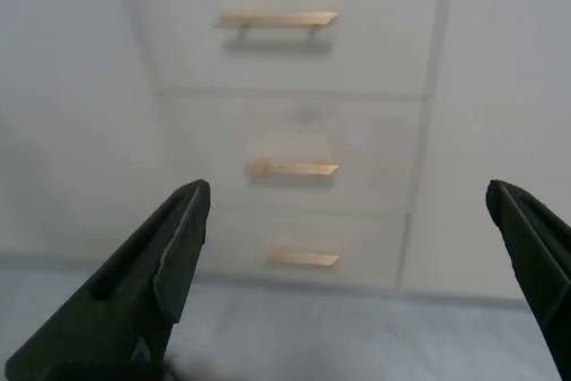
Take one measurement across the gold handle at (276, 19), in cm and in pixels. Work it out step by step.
Actual size ~ 15.0 cm
Edges: (219, 19), (333, 19)
Apparent size = 333 - 219 = 114 px
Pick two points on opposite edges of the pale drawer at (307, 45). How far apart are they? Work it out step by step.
Actual size ~ 38.9 cm
Edges: (144, 45), (428, 45)
Apparent size = 428 - 144 = 284 px
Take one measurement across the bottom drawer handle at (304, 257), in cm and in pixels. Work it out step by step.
Actual size ~ 14.9 cm
Edges: (268, 254), (335, 260)
Apparent size = sqrt((335 - 268)**2 + (260 - 254)**2) = 67 px
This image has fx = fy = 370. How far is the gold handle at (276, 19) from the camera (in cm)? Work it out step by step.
Depth = focal length * actual size / apparent size = 370 * 15.0 / 114 = 48.7 cm
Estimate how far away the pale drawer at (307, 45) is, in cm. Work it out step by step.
Depth = focal length * actual size / apparent size = 370 * 38.9 / 284 = 50.7 cm
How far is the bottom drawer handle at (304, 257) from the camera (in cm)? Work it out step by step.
Depth = focal length * actual size / apparent size = 370 * 14.9 / 67 = 82.3 cm
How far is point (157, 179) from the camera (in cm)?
69.6
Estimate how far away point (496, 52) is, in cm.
47.0
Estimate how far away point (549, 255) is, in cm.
9.0
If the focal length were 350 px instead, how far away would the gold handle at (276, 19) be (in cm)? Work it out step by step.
Depth = focal length * actual size / apparent size = 350 * 15.0 / 114 = 46.1 cm
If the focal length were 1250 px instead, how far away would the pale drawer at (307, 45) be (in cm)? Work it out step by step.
Depth = focal length * actual size / apparent size = 1250 * 38.9 / 284 = 171.2 cm
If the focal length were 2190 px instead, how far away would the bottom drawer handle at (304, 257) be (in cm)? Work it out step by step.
Depth = focal length * actual size / apparent size = 2190 * 14.9 / 67 = 487.0 cm
